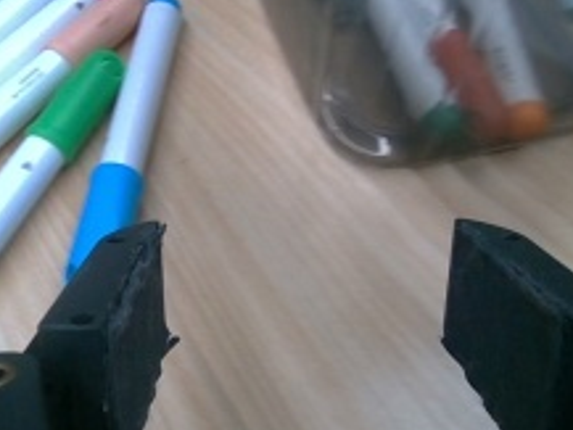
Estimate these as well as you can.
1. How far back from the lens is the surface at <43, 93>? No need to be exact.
Its depth is about 20 centimeters.
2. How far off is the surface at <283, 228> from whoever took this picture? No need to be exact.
Close to 19 centimeters.
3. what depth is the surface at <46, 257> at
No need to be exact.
The depth is 18 centimeters.
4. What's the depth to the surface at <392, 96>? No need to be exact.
It's roughly 18 centimeters from the lens.
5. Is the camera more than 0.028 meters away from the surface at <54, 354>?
yes
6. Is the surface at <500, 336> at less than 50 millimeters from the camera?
no
